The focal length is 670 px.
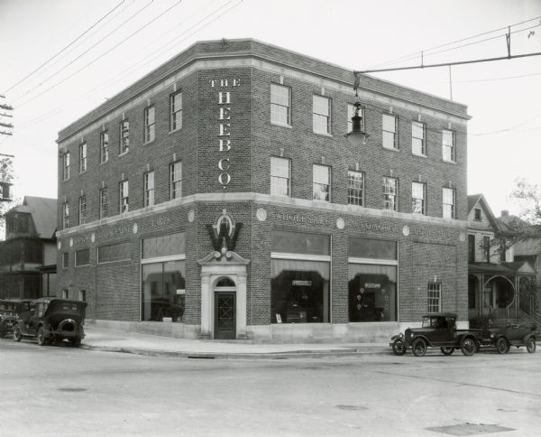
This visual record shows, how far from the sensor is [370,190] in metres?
32.7

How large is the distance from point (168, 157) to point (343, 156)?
326 inches

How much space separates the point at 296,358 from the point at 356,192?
11424 millimetres

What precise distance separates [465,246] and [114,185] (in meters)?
19.7

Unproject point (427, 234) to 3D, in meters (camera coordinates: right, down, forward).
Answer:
(8.28, 0.83, 35.00)

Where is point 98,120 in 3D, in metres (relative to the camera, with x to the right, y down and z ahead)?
(-9.96, -5.67, 38.56)

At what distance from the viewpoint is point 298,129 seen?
30.1 meters

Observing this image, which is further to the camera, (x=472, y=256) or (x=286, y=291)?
(x=472, y=256)

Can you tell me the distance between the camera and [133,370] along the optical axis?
1677cm

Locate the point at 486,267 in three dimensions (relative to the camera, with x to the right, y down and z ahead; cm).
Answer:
(1417, 322, 4362)

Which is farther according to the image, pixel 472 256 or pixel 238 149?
pixel 472 256

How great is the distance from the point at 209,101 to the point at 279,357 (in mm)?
11659

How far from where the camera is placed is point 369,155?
32750 mm

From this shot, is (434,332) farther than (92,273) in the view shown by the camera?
No

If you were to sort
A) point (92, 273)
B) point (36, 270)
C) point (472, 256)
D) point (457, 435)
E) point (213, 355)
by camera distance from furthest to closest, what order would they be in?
1. point (36, 270)
2. point (472, 256)
3. point (92, 273)
4. point (213, 355)
5. point (457, 435)

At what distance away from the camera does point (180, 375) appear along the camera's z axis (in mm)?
15852

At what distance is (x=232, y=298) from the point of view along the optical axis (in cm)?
2819

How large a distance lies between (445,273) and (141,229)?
16268 millimetres

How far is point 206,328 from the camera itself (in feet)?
92.0

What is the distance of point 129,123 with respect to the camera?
35.2 m

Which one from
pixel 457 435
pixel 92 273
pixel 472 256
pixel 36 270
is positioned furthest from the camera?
pixel 36 270

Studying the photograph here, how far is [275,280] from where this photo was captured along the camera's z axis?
28.7m

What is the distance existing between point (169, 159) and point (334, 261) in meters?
9.04
